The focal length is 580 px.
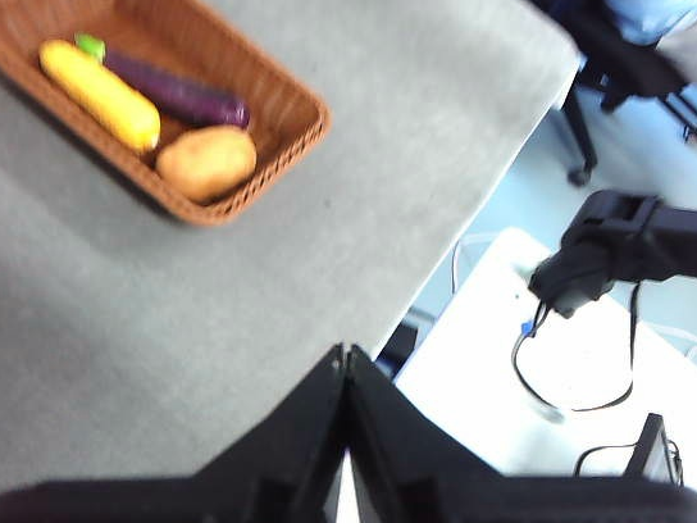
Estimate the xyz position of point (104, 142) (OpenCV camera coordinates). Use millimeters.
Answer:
(-202, -98, 480)

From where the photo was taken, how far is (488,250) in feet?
2.084

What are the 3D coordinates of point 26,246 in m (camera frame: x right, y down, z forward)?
(-0.264, -0.012, 0.478)

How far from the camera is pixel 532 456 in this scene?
21.72 inches

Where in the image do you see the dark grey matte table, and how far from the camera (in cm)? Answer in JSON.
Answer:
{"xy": [118, 323], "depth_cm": 47.6}

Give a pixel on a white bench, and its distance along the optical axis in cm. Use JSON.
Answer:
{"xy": [565, 400], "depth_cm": 58.5}

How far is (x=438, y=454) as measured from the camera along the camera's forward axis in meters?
0.085

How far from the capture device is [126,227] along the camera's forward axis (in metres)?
0.511

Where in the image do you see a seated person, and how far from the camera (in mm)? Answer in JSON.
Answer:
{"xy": [682, 3], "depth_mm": 1361}

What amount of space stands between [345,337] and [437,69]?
15.18 inches

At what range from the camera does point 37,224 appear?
19.18 inches

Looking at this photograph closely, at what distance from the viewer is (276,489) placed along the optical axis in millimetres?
65

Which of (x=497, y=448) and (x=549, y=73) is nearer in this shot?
(x=497, y=448)

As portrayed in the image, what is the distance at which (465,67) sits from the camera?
75.1cm

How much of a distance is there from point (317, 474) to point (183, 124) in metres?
0.529

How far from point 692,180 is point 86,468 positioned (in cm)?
216.6

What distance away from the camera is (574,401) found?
0.587 metres

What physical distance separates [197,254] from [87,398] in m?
0.148

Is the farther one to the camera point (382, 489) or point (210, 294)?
point (210, 294)

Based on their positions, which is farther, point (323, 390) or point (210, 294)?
point (210, 294)
